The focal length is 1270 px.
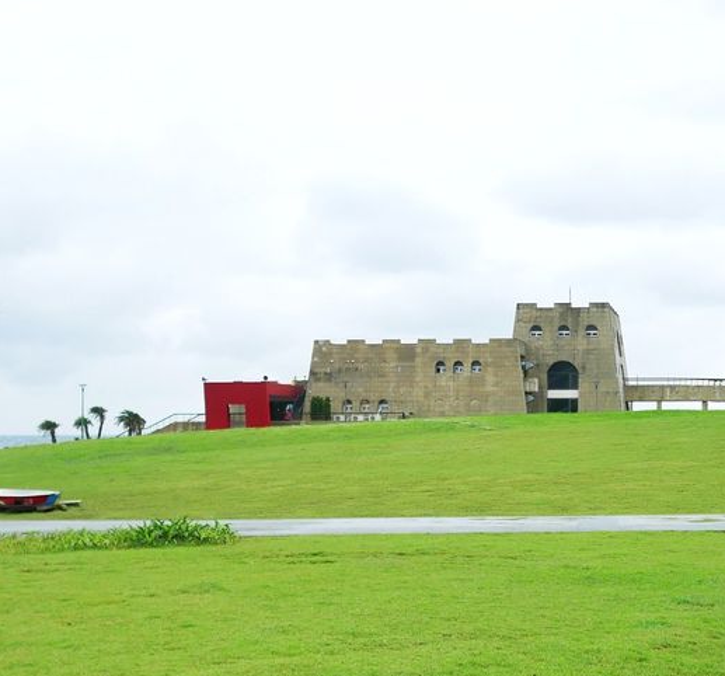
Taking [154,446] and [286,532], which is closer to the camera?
[286,532]

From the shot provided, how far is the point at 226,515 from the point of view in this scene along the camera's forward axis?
104 ft

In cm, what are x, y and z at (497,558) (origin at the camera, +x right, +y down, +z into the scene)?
(203, 336, 1954)

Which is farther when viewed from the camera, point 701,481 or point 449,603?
point 701,481

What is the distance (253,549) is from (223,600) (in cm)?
650

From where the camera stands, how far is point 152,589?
16.7 m

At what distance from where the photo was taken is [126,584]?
1742cm

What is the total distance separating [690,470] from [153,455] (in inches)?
1004

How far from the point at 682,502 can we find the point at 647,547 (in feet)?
36.3

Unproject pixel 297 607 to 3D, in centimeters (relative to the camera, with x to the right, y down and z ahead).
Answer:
(-77, 319, 1497)

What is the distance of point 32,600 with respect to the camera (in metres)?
15.9

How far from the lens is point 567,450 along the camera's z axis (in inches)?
1876

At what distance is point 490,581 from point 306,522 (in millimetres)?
12178

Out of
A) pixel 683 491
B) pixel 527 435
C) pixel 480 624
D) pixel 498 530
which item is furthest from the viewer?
pixel 527 435

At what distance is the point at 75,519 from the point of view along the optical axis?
3163 cm

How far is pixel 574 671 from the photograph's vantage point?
11.7m

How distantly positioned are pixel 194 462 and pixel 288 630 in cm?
3796

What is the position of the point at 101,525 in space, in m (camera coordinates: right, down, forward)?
(-6.08, 4.37, 29.21)

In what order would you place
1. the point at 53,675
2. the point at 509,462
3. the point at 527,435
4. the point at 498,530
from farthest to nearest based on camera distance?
the point at 527,435
the point at 509,462
the point at 498,530
the point at 53,675

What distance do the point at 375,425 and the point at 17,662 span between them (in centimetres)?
5649

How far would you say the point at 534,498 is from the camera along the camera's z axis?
109 feet

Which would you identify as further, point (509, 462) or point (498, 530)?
point (509, 462)

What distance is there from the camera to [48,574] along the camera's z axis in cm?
1883
